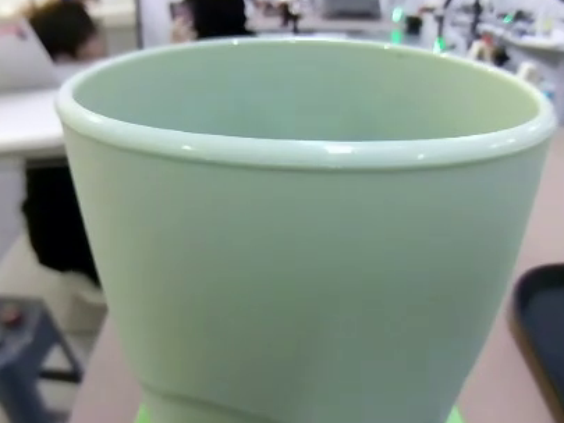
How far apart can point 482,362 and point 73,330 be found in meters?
1.497

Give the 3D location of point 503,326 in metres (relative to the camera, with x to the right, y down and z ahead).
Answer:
(0.159, 0.079, 0.329)

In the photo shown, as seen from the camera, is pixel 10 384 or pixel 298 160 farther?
pixel 10 384

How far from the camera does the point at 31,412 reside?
0.907m

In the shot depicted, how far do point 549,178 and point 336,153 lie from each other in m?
0.582

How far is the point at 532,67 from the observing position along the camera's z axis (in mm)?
1509

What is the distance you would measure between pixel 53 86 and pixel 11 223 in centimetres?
138.4

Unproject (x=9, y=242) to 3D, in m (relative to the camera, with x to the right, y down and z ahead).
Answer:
(-1.198, 0.120, 1.992)

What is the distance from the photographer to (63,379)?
119.5 cm

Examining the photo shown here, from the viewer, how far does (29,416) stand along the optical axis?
90.6 centimetres

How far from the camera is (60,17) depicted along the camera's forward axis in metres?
1.190

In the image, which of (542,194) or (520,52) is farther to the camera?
(520,52)

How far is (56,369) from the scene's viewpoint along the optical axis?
1.195 meters

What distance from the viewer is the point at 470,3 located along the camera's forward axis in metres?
2.498

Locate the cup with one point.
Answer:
(307, 269)

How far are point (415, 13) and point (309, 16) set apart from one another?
3.064 feet

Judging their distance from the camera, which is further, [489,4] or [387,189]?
[489,4]

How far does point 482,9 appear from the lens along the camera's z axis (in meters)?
2.449
